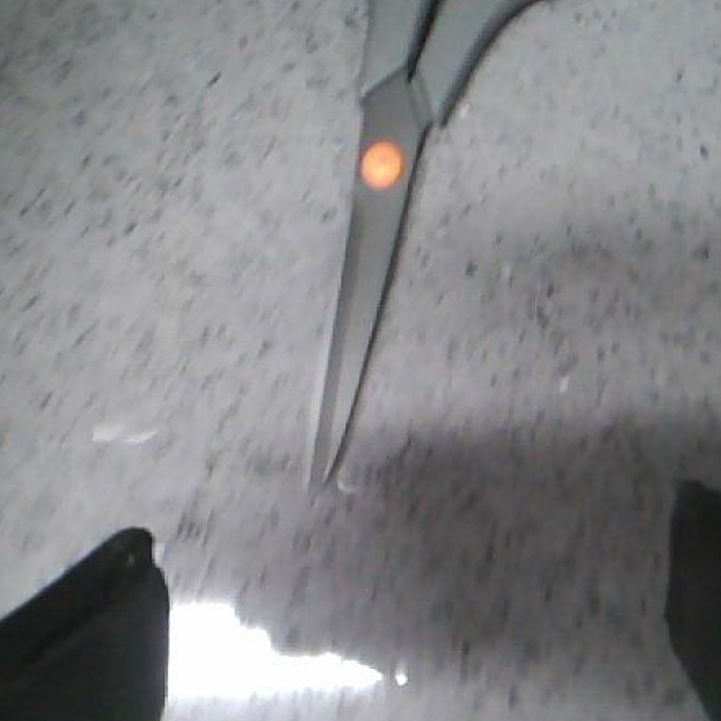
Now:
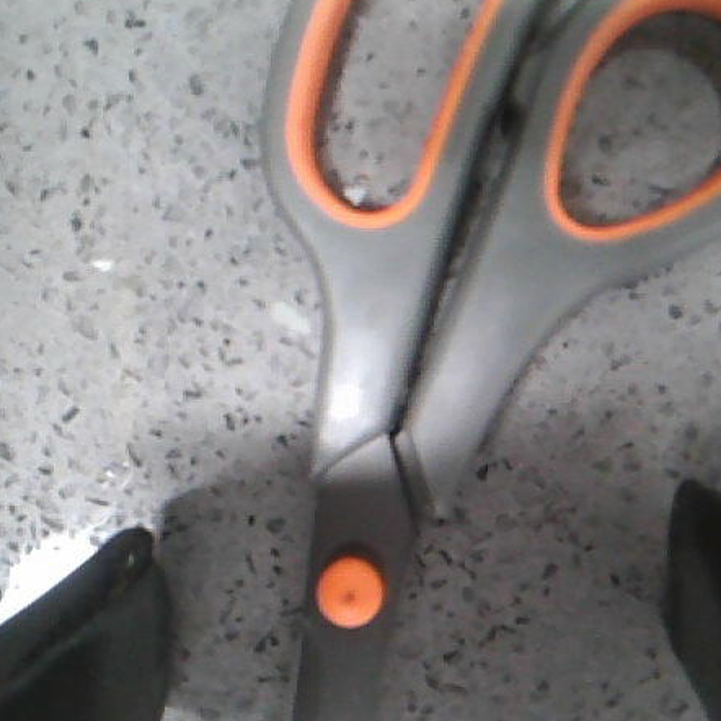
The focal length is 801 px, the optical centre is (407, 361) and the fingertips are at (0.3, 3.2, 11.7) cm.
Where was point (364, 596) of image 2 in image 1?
[392, 163]
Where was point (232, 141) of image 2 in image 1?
out of view
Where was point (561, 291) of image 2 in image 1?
out of view
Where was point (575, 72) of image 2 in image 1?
out of view
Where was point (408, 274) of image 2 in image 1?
out of view
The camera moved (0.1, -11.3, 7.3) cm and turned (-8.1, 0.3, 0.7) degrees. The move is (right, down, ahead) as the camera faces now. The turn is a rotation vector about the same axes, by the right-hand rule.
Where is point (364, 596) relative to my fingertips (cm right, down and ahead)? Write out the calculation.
Same point in image 1: (392, 163)
Lens distortion: small
With the camera's turn undone = (392, 163) rotated by (8.1, -0.3, -0.7) degrees = (384, 38)
Disparity in y = 38 - 596 = -558 px
Pixels from centre = 38 - 361 = -323 px
Depth = (focal length × move down - pixels from centre × move ahead) / disparity = (801 × (-11.3) - (-323) × 7.3) / (-558) = (-9051.3 - (-2357.9)) / (-558) = -6693.4 / (-558) = 12.0 cm
Right of the camera = (x - centre x) × depth / focal length = (364 - 407) × 12.0 / 801 = -0.6 cm
Down from the camera = (y - centre y) × depth / focal length = (596 - 361) × 12.0 / 801 = 3.5 cm
Offset = (right, down, depth) - fingertips = (-0.6, 3.5, 12.0) - (0.3, 3.2, 11.7) = (-0.9, 0.3, 0.3) cm
Would the fingertips close on that exact spot? yes
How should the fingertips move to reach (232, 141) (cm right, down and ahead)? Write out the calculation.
Same point in image 1: out of view, so can't triangulate
Estimated depth ≈ 12.9 cm
Right of the camera = (x - centre x) × depth / focal length = (232 - 407) × 12.9 / 801 = -2.8 cm
Down from the camera = (y - centre y) × depth / focal length = (141 - 361) × 12.9 / 801 = -3.5 cm
Offset = (right, down, depth) - fingertips = (-2.8, -3.5, 12.9) - (0.3, 3.2, 11.7) = (-3.1, -6.7, 1.2) cm
Would the fingertips close on that exact spot? no
